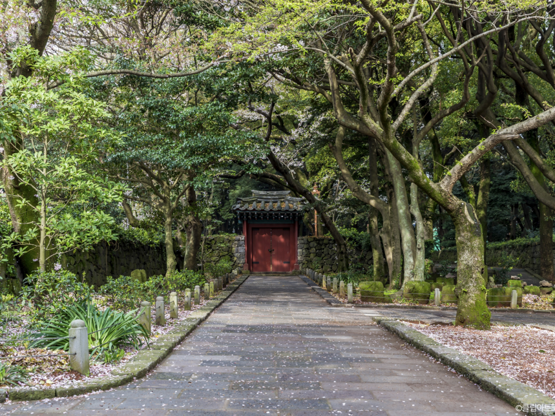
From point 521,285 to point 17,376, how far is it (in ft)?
47.4

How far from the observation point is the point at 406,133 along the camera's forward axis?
55.4 feet

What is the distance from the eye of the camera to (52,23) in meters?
8.79

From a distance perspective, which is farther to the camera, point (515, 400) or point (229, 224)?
point (229, 224)

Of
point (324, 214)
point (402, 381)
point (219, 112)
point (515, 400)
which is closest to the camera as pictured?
point (515, 400)

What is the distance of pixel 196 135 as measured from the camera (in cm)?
1360

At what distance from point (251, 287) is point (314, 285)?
2.65 metres

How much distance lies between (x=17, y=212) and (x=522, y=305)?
12981mm

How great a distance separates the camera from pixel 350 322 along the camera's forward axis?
33.5 ft

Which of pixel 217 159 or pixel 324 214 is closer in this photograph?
pixel 217 159

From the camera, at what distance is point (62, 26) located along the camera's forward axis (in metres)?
14.0

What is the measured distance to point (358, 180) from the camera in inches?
851

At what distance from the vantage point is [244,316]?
11.0 m

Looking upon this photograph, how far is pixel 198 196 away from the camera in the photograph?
65.0 ft

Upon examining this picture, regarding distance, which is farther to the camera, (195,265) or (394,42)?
(195,265)

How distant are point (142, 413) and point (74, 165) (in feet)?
18.3

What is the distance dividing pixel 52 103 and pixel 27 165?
1.27m

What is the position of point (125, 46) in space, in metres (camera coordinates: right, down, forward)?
(-4.33, -4.60, 13.33)

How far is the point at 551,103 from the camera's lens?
53.3 feet

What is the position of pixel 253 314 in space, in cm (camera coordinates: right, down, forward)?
(-57, 253, 1120)

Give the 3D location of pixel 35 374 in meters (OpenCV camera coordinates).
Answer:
(-2.68, 1.84, 5.18)

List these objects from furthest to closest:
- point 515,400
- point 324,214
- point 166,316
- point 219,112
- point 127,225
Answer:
point 127,225 → point 324,214 → point 219,112 → point 166,316 → point 515,400

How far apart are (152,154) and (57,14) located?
4410 millimetres
